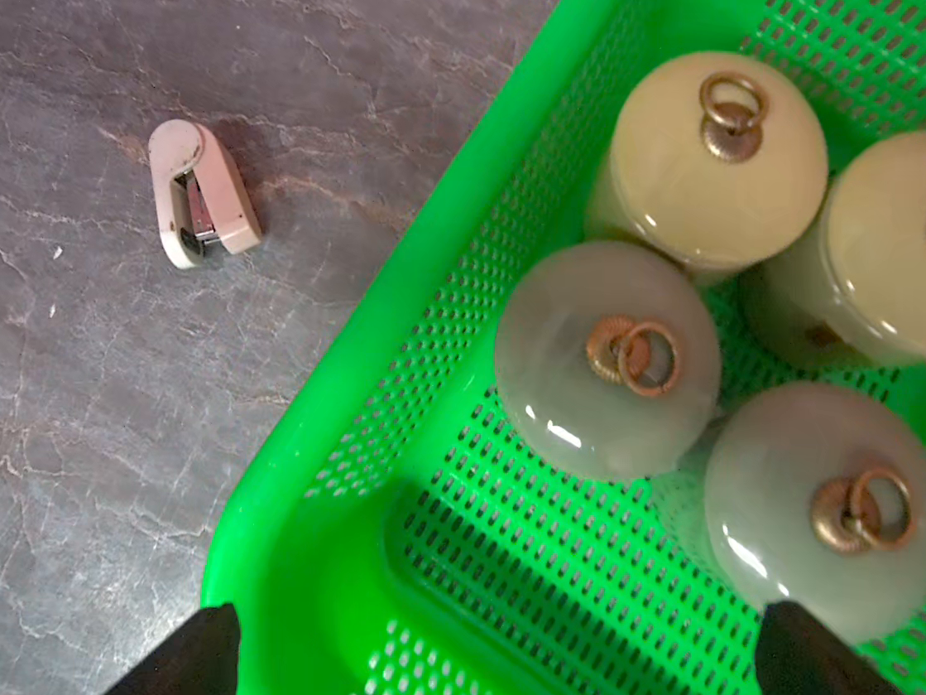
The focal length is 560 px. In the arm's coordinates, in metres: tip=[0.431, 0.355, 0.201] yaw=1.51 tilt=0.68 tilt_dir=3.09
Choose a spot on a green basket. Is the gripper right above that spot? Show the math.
Green basket: at (495, 662)
Spot straight below the gripper: (495, 522)
Offset right in the image: about 0.001 m
Offset up in the image: about -0.058 m
Image right, in the arm's axes = (cos(yaw), sin(yaw)) = (cos(1.51), sin(1.51)) = (0.061, 0.998)
Image up, in the arm's axes = (-sin(yaw), cos(yaw)) = (-0.998, 0.061)
Move = offset right * image right + offset up * image up = 0.001 * (0.061, 0.998) + (-0.058) * (-0.998, 0.061) = (0.058, -0.003) m
Goal = tip + move = (0.431, 0.355) + (0.058, -0.003) = (0.489, 0.352) m
Distance to move = sqrt(0.058^2 + (-0.003)^2) = 0.058 m
Lined up (within 0.02 m)? 0.058 >= 0.02, so no
